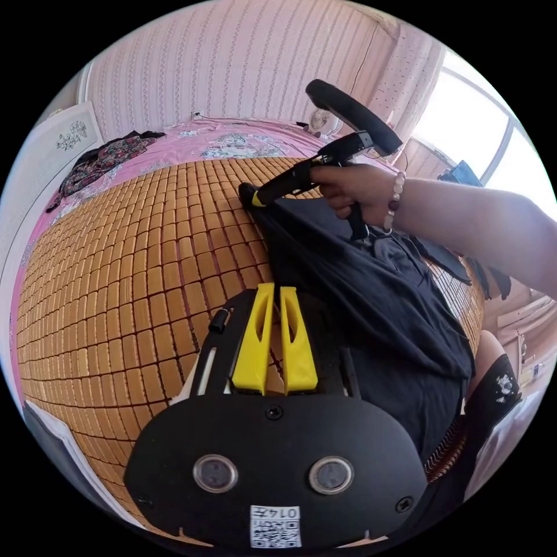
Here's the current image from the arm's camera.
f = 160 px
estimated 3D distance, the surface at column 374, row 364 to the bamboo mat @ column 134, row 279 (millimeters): 292
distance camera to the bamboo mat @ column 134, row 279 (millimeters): 144
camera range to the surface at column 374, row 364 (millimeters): 153
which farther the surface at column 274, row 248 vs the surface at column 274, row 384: surface at column 274, row 248
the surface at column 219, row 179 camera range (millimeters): 271
